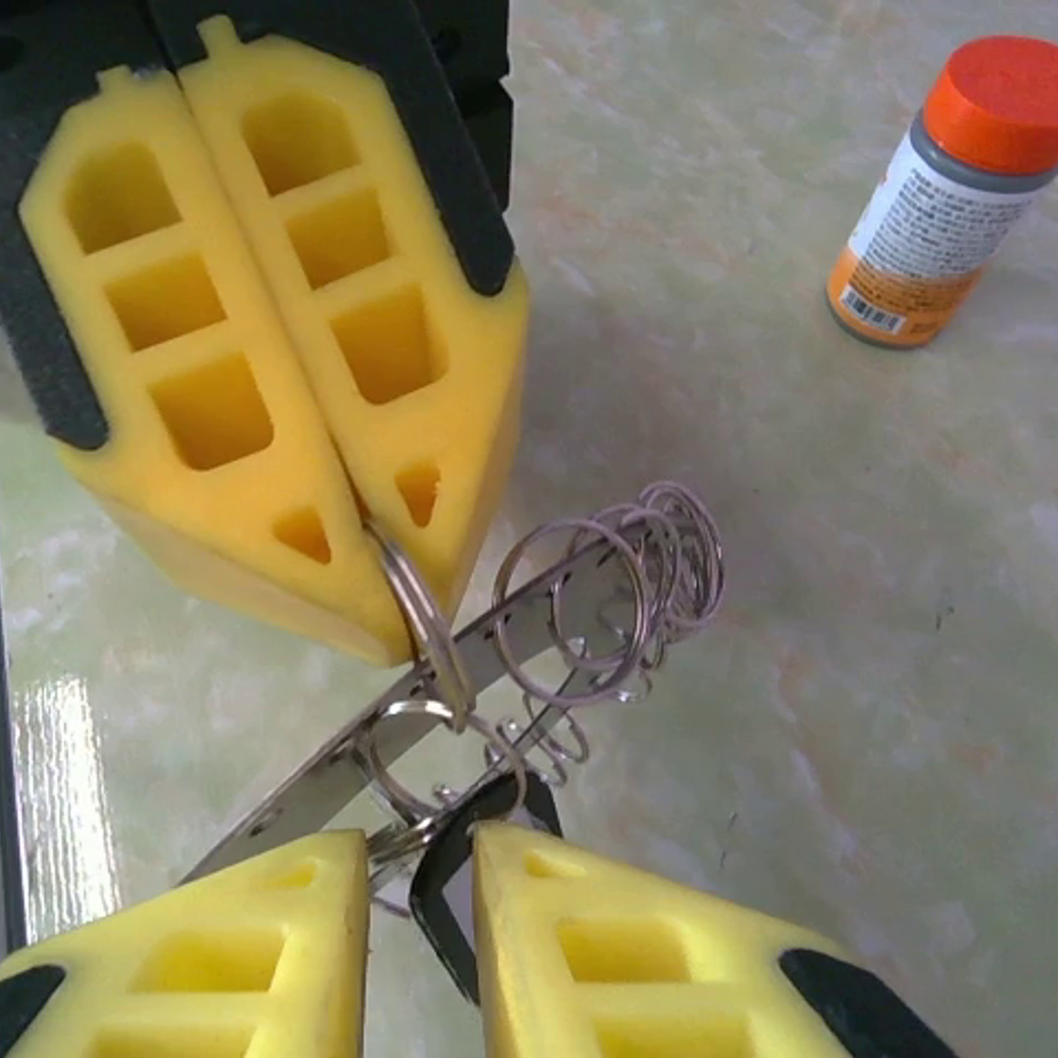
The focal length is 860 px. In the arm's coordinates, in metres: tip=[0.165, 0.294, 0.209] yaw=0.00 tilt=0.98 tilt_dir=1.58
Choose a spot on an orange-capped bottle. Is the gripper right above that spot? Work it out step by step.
Orange-capped bottle: at (1012, 104)
Going straight down, the gripper lands at: (430, 982)
Offset right in the image ≈ 0.201 m
Offset up in the image ≈ 0.246 m
Image right, in the arm's axes = (cos(yaw), sin(yaw)) = (cos(0.00), sin(0.00)) = (1.000, 0.000)
Image up, in the arm's axes = (-sin(yaw), cos(yaw)) = (0.000, 1.000)
Move = offset right · image right + offset up · image up = 0.201 · (1.000, 0.000) + 0.246 · (0.000, 1.000) = (0.201, 0.246) m
New position = tip + move = (0.165, 0.294) + (0.201, 0.246) = (0.366, 0.540) m
Length of the move = √(0.201² + 0.246²) = 0.318 m
Lined up (within 0.02 m)? 0.318 ≥ 0.02, so no
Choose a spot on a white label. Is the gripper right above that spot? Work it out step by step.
White label: at (924, 225)
Going straight down, the gripper lands at: (430, 982)
Offset right in the image ≈ 0.193 m
Offset up in the image ≈ 0.243 m
Image right, in the arm's axes = (cos(yaw), sin(yaw)) = (cos(0.00), sin(0.00)) = (1.000, 0.000)
Image up, in the arm's axes = (-sin(yaw), cos(yaw)) = (0.000, 1.000)
Move = offset right · image right + offset up · image up = 0.193 · (1.000, 0.000) + 0.243 · (0.000, 1.000) = (0.193, 0.243) m
New position = tip + move = (0.165, 0.294) + (0.193, 0.243) = (0.358, 0.537) m
Length of the move = √(0.193² + 0.243²) = 0.310 m
Lined up (within 0.02 m)? 0.310 ≥ 0.02, so no
